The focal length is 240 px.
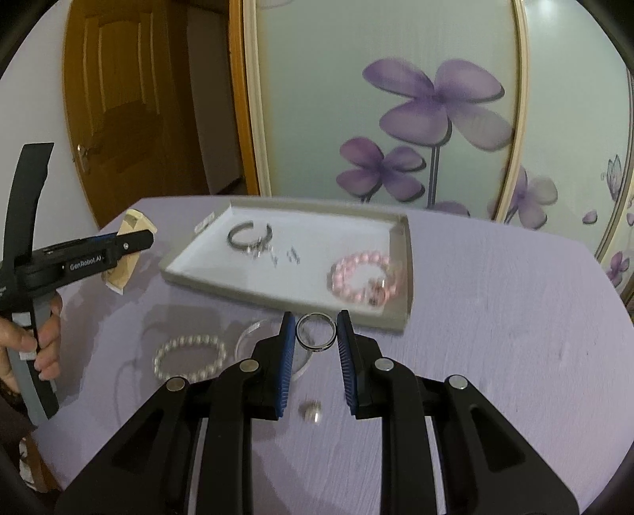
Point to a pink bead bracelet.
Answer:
[367,279]

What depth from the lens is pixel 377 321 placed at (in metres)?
0.205

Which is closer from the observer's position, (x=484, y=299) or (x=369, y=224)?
(x=484, y=299)

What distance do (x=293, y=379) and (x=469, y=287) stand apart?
22.6 cm

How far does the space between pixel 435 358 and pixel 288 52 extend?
78.1cm

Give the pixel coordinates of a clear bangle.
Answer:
(246,337)

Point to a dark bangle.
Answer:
(250, 236)

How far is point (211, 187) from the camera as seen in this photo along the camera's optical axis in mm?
2081

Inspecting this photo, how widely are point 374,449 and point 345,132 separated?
724 mm

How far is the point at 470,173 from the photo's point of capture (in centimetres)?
61.4

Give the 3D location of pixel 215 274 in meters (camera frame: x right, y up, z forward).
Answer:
(-0.126, -0.022, 0.288)

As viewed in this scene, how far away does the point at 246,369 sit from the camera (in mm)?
75

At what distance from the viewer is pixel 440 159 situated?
62.1 centimetres

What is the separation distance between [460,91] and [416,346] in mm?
685

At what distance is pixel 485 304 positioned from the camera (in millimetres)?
229

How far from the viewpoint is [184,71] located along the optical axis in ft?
4.019

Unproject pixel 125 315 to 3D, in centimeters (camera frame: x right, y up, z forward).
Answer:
(-24.1, -7.3, 23.3)

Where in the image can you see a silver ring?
(316,331)

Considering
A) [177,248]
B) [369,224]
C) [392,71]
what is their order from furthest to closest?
[392,71]
[369,224]
[177,248]

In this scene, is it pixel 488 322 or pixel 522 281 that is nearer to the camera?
pixel 488 322

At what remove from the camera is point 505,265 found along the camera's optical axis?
0.278m

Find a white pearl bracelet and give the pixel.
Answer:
(189, 357)
